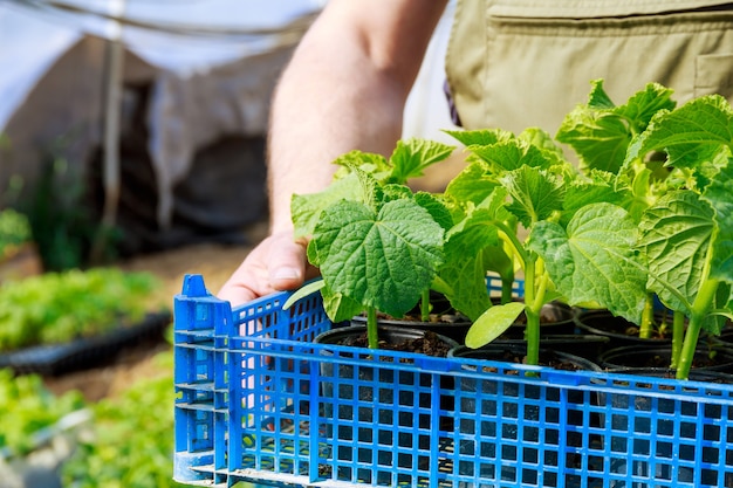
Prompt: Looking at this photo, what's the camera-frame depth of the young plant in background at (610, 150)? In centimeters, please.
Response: 105.6 centimeters from the camera.

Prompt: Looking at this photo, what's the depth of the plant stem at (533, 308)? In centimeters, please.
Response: 95.5 centimeters from the camera.

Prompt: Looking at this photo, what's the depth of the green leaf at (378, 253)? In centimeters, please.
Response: 89.0 centimeters from the camera.

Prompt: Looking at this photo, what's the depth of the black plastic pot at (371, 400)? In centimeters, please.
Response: 98.6 centimeters from the camera.

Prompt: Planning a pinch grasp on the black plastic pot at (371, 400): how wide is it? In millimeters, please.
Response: My estimate is 85 millimeters.

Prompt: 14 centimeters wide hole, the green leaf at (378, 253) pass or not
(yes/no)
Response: yes

